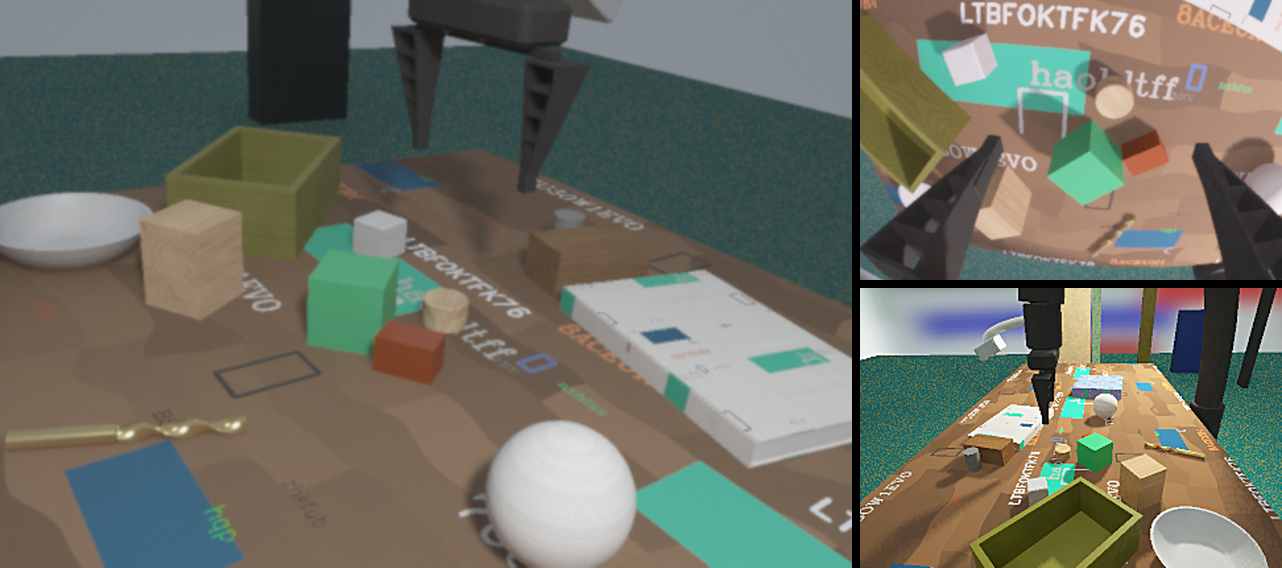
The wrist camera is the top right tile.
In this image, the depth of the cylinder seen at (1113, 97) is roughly 8.5 inches.
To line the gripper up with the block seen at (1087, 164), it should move 0.4 inches left and 2.6 inches down.
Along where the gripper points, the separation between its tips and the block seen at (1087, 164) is 2.4 inches.
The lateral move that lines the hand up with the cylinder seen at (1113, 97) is 0.4 inches right.
